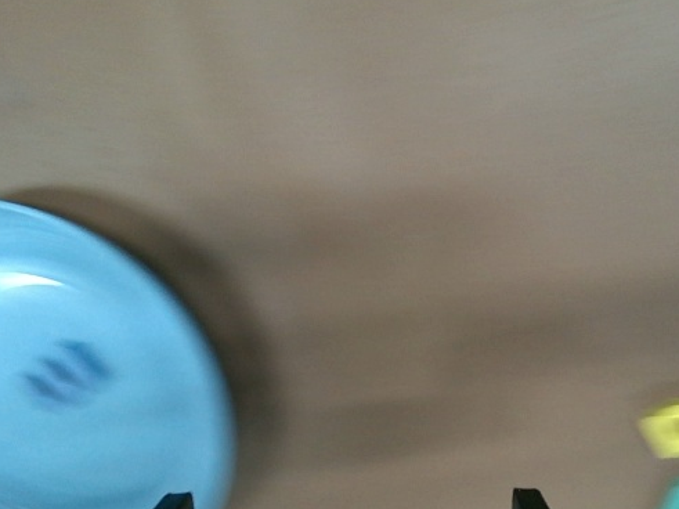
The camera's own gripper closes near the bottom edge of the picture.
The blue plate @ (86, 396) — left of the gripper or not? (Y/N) Y
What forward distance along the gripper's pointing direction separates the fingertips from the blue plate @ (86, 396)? Roughly 9.5 centimetres.
